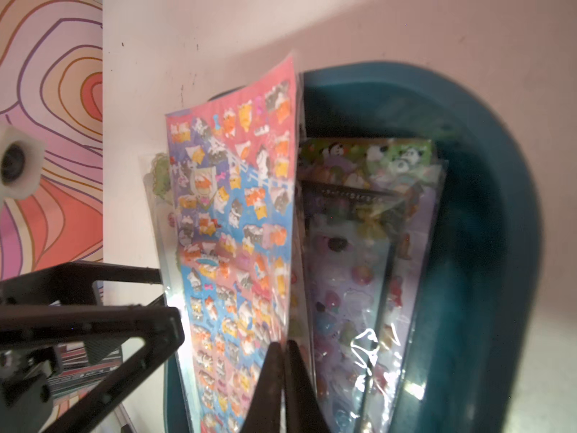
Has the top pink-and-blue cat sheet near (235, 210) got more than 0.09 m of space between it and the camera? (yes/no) Yes
